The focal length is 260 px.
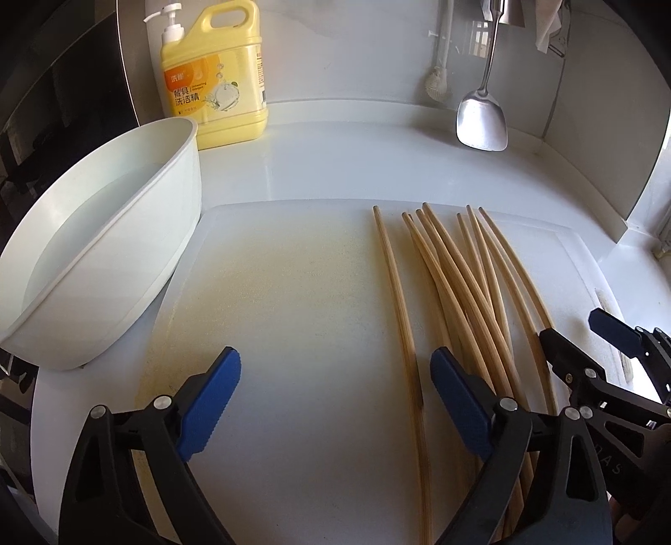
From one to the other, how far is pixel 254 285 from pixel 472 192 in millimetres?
233

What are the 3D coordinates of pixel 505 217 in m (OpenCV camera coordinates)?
(0.157, -0.058, 0.195)

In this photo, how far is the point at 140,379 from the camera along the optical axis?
0.113 m

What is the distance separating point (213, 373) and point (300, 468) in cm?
5.5

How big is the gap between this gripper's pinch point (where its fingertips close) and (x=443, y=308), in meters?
0.063

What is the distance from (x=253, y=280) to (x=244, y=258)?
20 millimetres

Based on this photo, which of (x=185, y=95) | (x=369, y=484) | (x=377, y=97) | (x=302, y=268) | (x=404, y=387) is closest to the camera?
(x=369, y=484)

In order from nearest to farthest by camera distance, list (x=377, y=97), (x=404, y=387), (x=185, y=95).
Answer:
(x=404, y=387)
(x=185, y=95)
(x=377, y=97)

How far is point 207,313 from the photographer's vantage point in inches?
5.26

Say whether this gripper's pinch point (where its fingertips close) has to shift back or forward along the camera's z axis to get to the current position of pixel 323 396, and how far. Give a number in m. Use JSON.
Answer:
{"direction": "back", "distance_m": 0.022}

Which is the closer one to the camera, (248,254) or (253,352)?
(253,352)

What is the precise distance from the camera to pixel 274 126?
1.132 ft

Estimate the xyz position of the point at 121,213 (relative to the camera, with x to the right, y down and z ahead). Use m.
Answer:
(-0.105, -0.033, 0.090)

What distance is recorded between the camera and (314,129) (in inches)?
12.90

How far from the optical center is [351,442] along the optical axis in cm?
9.6

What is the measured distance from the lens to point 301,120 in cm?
35.1

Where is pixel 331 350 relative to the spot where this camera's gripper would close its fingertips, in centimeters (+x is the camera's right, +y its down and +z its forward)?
(-0.2, -0.1, -0.8)

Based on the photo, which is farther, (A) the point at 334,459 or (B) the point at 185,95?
(B) the point at 185,95

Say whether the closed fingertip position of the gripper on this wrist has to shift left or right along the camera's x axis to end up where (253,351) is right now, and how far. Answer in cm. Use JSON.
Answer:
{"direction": "left", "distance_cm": 4.1}

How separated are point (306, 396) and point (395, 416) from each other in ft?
0.136

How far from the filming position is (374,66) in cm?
29.0

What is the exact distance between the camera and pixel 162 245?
13.3cm

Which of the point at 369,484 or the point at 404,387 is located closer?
the point at 369,484

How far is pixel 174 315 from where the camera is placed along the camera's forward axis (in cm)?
13.2

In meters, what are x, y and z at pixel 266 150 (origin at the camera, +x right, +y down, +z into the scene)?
(-0.086, -0.163, 0.283)

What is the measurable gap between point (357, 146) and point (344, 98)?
0.131m

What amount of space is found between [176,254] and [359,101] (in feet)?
1.152
